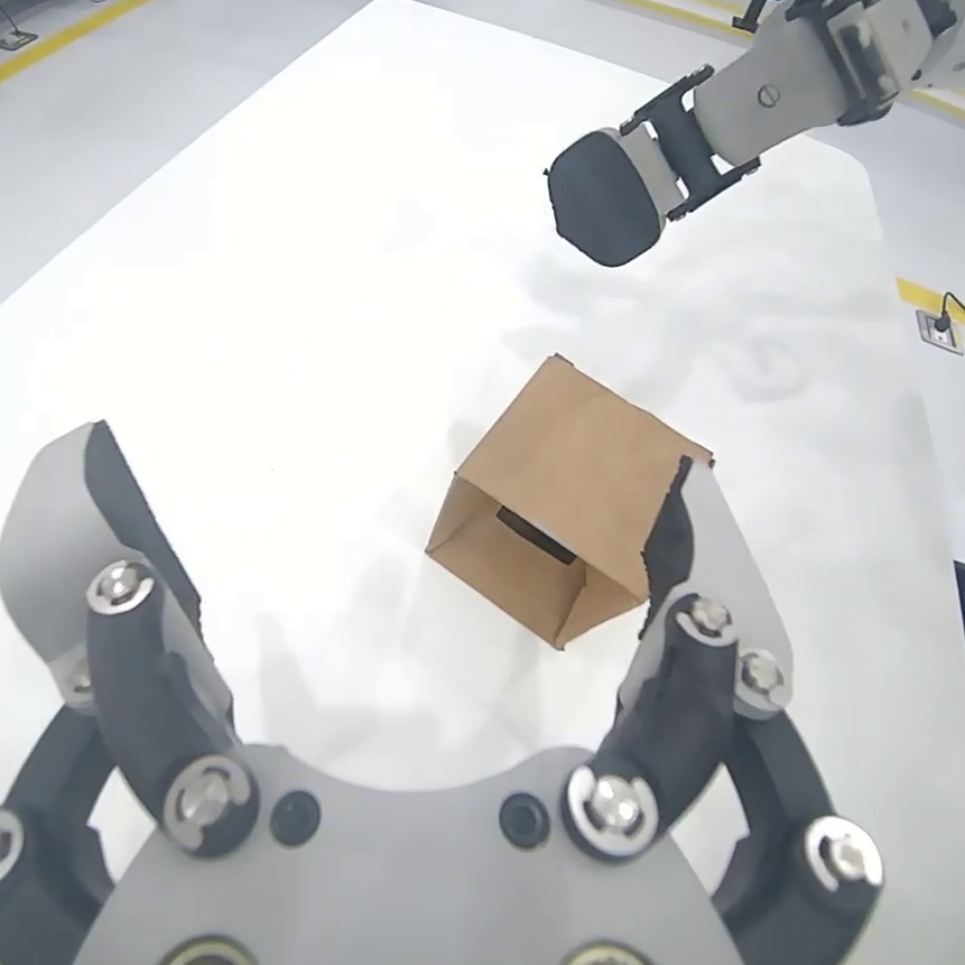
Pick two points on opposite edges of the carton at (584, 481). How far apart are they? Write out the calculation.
Actual size: about 11.4 cm
Edges: (502, 610), (634, 404)
Size in the image = sqrt((634 - 502)^2 + (610 - 404)^2) = 245 px
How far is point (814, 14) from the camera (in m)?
0.179
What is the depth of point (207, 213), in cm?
38.2
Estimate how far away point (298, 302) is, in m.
0.346
